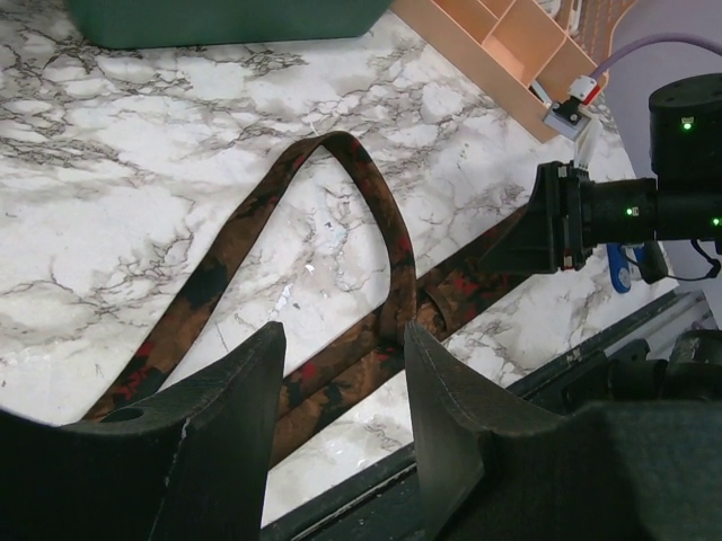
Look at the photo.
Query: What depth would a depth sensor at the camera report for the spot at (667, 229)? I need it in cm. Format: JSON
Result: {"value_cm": 36.1}
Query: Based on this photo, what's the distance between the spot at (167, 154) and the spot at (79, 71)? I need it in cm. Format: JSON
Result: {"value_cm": 8.4}
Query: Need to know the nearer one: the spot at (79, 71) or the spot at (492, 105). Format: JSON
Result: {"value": "spot at (79, 71)"}
